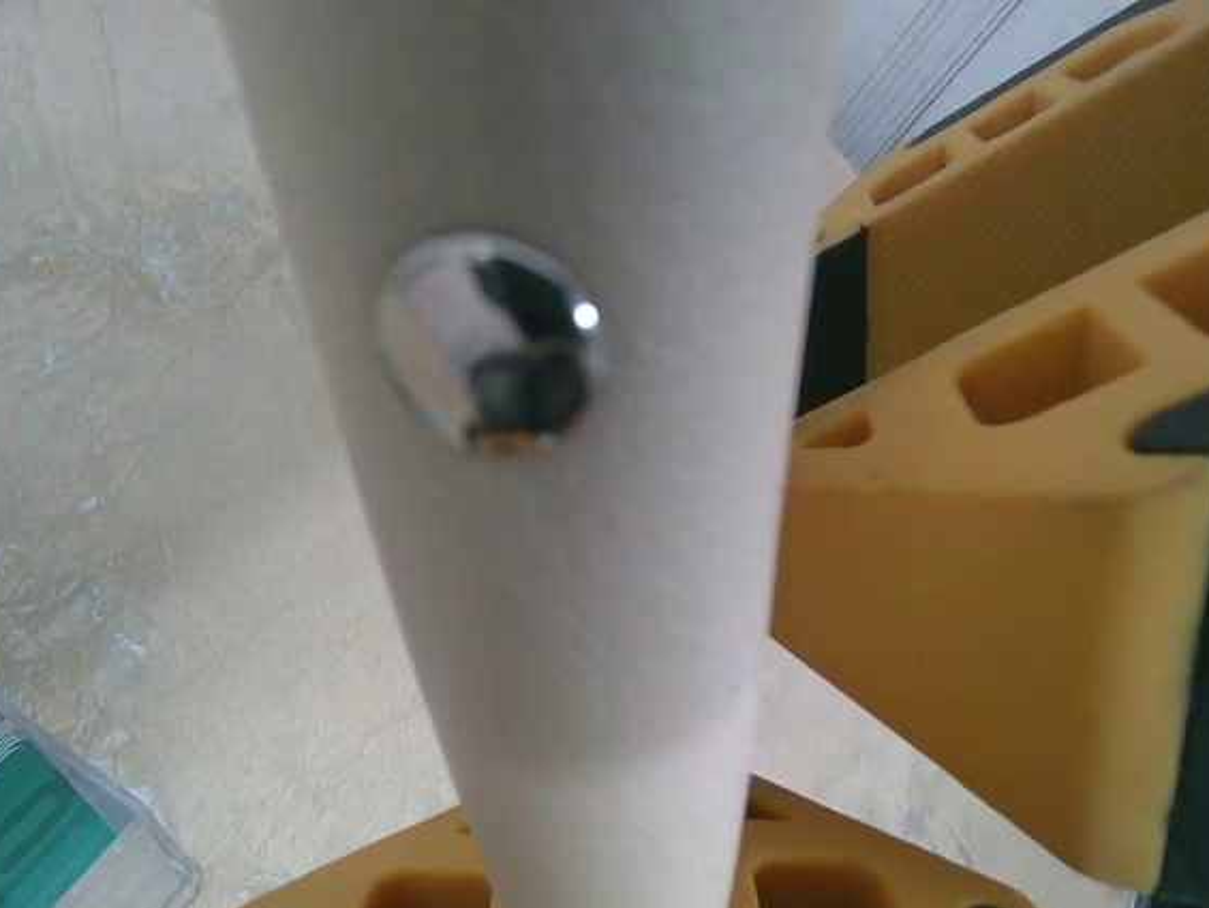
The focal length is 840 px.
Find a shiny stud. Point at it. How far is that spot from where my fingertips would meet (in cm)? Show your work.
Where the fingertips would meet: pixel (619, 813), depth: about 9.4 cm
Shiny stud: pixel (493, 341), depth: about 3.9 cm
Ahead = object depth - fingertip depth = 3.9 - 9.4 = -5.5 cm
Right of the fingertips: about -0.6 cm
Down from the fingertips: about -4.2 cm
Total distance = sqrt(ahead^2 + right^2 + down^2) = sqrt((-5.5)^2 + (-0.6)^2 + (-4.2)^2) = 6.9 cm
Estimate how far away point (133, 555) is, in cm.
24.7
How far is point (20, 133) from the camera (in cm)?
29.7
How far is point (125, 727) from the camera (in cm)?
22.5
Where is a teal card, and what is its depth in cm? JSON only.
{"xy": [9, 857], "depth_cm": 17.3}
